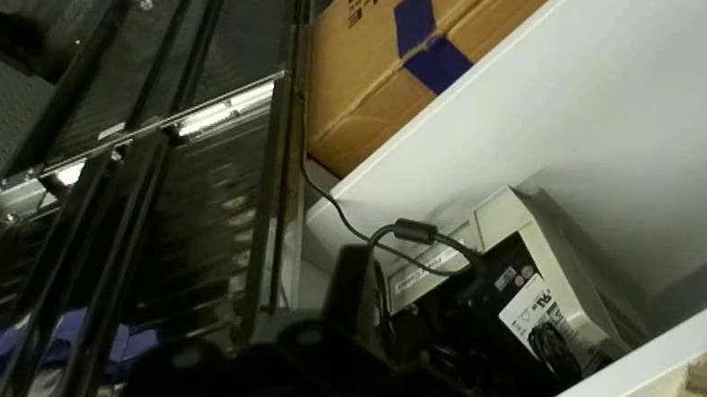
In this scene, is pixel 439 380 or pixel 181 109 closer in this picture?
pixel 439 380

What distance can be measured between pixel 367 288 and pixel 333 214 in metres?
0.498

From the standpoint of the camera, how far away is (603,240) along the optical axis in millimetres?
649

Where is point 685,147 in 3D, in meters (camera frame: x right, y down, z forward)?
(0.303, -0.048, 0.581)

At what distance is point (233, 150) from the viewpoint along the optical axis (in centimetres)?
76.0

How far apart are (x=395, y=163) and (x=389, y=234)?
6.4 centimetres

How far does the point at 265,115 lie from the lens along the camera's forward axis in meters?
0.785

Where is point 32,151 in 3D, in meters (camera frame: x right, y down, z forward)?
(-0.435, -0.062, 0.979)

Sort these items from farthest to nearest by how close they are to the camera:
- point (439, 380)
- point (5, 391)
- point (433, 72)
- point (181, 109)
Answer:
point (181, 109), point (433, 72), point (5, 391), point (439, 380)

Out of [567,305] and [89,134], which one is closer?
[567,305]

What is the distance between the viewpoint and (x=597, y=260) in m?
0.656

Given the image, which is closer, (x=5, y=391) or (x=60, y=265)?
(x=5, y=391)

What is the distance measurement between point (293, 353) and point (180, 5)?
1202mm

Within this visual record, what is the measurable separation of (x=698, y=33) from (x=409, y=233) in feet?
0.944

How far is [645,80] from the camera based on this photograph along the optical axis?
0.546 m

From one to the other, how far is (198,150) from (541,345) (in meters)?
0.473

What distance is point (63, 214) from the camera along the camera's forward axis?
2.603 feet

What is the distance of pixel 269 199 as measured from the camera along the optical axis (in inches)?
24.08

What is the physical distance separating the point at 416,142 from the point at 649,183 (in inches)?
8.95

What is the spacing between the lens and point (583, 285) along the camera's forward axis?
1.694 ft

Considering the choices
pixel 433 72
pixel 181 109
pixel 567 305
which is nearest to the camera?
pixel 567 305

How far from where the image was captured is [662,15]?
0.513 m

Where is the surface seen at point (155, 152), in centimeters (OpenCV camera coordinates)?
(-22.7, -5.2, 81.5)
